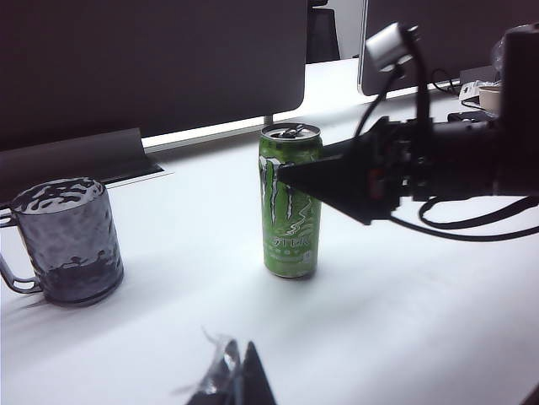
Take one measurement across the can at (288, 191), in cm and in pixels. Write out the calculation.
Actual size ≈ 15.1 cm
Edge pixels: (286, 277), (291, 123)
Apparent size = √((291 − 286)² + (277 − 123)²) = 154 px
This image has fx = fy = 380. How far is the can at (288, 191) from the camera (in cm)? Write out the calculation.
Depth = focal length × actual size / apparent size = 380 × 15.1 / 154 = 37.3 cm
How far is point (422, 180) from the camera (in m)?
0.28
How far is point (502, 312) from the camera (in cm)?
33.9
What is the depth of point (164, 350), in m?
0.31
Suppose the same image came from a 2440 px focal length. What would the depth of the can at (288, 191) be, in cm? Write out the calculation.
Depth = focal length × actual size / apparent size = 2440 × 15.1 / 154 = 239.2 cm
